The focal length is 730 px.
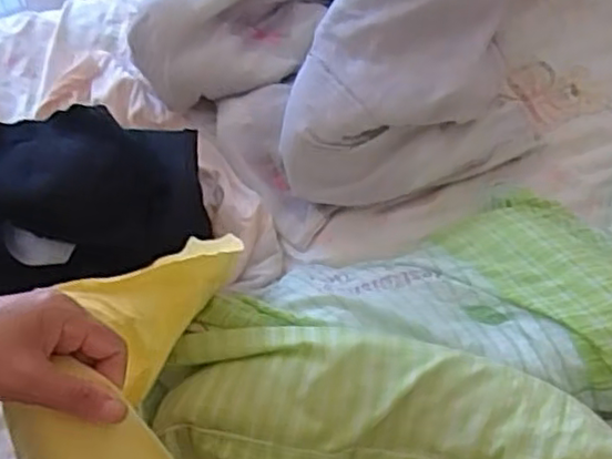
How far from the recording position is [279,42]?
0.96 m

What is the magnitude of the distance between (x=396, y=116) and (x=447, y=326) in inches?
10.47

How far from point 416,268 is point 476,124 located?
0.21 meters

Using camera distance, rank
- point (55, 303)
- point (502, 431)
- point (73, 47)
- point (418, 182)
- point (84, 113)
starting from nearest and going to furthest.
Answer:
point (55, 303) < point (502, 431) < point (84, 113) < point (418, 182) < point (73, 47)

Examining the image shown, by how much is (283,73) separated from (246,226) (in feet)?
0.75

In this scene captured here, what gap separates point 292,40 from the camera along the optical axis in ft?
3.17

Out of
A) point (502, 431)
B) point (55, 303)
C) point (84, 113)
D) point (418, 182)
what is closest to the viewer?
point (55, 303)

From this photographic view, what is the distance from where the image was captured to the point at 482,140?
2.968 ft

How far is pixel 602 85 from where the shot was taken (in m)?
1.01

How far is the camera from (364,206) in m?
0.89

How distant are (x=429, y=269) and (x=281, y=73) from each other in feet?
1.09

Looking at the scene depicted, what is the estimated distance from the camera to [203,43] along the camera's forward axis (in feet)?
3.05

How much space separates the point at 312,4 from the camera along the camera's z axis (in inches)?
39.39

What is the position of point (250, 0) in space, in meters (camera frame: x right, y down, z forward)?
(-0.072, -0.295, 0.951)

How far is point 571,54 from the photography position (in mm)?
1034

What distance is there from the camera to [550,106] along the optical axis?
998 millimetres

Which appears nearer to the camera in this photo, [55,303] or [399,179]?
[55,303]

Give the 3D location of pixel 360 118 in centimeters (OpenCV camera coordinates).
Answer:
(6.3, -12.8, 84.8)

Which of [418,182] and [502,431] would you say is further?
[418,182]

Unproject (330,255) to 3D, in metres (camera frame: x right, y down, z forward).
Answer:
(0.029, 0.031, 0.869)

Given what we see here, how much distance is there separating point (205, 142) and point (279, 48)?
0.16 m

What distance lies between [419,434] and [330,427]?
7.8 cm
